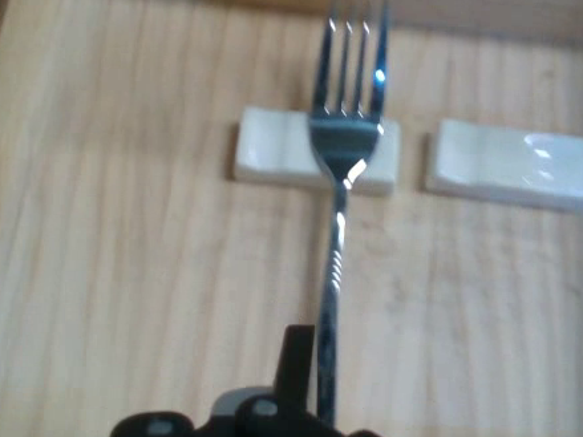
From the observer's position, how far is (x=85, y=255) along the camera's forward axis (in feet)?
1.21

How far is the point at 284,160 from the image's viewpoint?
36.8 centimetres

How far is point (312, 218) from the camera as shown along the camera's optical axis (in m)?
0.38

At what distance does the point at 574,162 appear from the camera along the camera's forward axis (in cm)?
36.9

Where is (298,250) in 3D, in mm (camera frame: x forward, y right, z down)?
(372, 3, 15)

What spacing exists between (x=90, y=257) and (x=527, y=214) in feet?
0.67

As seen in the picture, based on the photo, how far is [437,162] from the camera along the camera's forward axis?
37.2 centimetres

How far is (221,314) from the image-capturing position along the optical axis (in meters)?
0.36

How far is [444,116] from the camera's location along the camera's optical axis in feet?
1.30

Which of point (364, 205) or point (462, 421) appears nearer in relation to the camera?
point (462, 421)

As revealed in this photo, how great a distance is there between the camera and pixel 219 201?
0.38 metres

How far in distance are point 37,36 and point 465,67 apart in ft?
0.70

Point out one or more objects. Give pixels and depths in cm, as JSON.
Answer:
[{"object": "fork", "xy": [337, 205], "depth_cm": 36.1}]

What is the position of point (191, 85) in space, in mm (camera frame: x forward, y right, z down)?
(399, -49, -65)

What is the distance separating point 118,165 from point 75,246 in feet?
0.14

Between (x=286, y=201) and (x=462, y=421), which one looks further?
(x=286, y=201)

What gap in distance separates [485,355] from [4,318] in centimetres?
21.2
